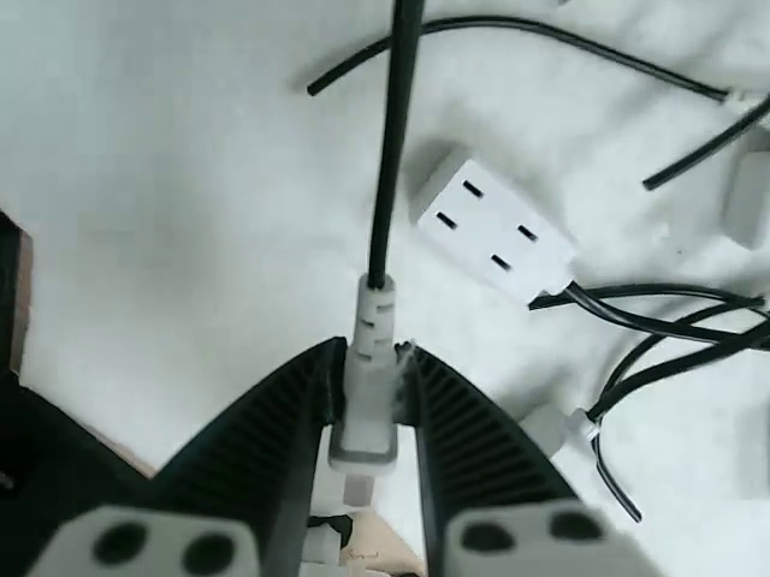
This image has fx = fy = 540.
1. Range to the white plug located at (477, 216) (cm)?
approx. 16cm
2. what length is the white plug located at (477, 216)
I need it in cm.
approx. 5cm
3. Do you know how wide the white plug located at (477, 216) is (cm)?
approx. 3cm
